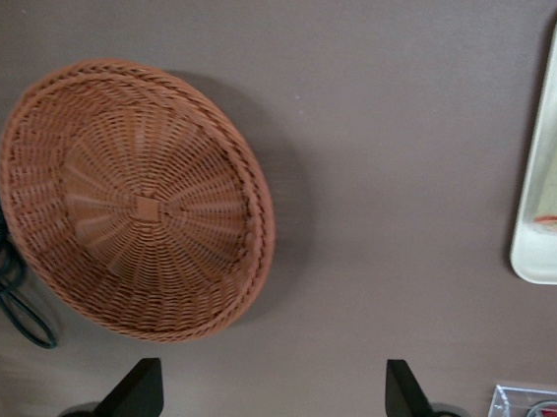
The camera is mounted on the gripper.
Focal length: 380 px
Query: Give the horizontal offset in the image from the fingertips to the tray at [544, 258].
Result: 25.9 centimetres right.
Query: After going 10 centimetres forward, am I still short of the basket at [133, 189]?
Result: Yes.
Query: How big is the sideways gap from the hand to the basket at [133, 189], and which way?
Result: 17.5 centimetres left.
Query: If we only count the gripper's forward direction, how far is the tray at [544, 258] from the fingertips?
Result: 22.7 centimetres.
